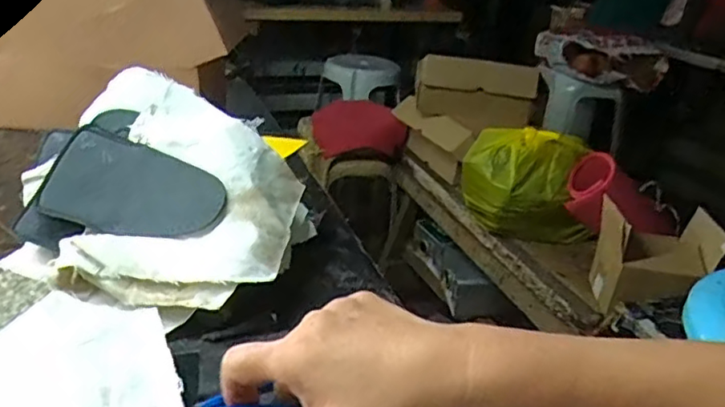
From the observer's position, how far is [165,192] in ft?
1.625

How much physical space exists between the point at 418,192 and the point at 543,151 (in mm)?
435

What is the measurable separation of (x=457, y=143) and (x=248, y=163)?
85.4 cm

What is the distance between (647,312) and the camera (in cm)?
65.6

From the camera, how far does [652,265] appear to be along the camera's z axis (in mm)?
874

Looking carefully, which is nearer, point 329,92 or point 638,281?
point 638,281

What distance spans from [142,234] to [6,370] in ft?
0.521

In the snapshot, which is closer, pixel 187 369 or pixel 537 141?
pixel 187 369

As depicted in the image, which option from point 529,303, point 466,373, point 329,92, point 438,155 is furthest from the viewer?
point 329,92

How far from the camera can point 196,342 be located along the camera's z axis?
44.9cm

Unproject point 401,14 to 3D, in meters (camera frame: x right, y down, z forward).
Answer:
(0.173, -0.843, 2.598)

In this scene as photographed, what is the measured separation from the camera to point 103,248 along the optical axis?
1.530ft

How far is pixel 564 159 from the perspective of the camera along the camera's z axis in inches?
44.75

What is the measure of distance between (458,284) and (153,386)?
1043 mm

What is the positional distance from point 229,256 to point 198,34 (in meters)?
0.426

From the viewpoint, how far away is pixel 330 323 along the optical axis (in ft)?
1.003

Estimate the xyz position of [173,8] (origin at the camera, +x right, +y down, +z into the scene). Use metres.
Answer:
(-0.247, -0.255, 0.764)

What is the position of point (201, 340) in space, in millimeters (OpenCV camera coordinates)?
(-124, 105, 450)

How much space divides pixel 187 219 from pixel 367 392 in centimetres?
26.8

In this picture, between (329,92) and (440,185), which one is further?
(329,92)

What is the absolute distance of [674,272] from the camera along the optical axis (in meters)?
0.869

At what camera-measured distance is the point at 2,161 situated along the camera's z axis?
0.736 m

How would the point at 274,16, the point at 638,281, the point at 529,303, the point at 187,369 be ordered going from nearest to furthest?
1. the point at 187,369
2. the point at 638,281
3. the point at 529,303
4. the point at 274,16
